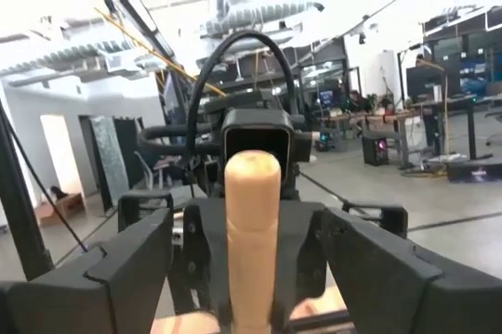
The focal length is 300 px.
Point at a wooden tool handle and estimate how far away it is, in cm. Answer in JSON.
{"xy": [252, 172], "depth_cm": 8.8}
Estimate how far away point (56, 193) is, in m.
5.667
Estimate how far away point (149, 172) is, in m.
4.909
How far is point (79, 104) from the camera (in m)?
5.728
